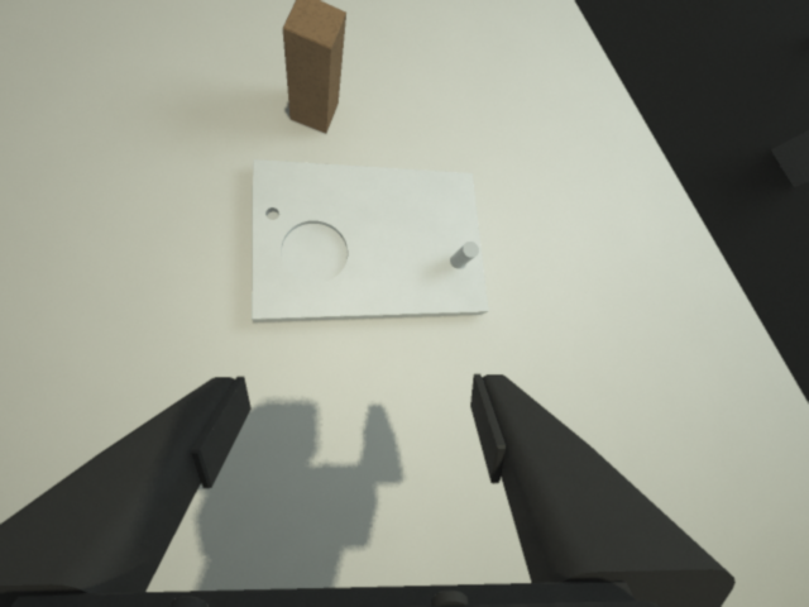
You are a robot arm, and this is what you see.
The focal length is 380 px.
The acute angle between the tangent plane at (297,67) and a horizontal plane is 90°.
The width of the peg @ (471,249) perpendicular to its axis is 0.013 m.
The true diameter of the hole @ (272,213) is 0.010 m.
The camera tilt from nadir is 18°.
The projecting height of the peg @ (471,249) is 0.029 m.
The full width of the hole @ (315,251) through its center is 0.051 m.
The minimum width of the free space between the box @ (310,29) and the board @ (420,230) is 0.037 m.
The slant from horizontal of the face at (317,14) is 0°.
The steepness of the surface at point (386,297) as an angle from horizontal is 0°.
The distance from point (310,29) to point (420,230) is 0.157 m.
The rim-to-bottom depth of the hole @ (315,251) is 0.006 m.
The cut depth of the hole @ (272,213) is 0.008 m.
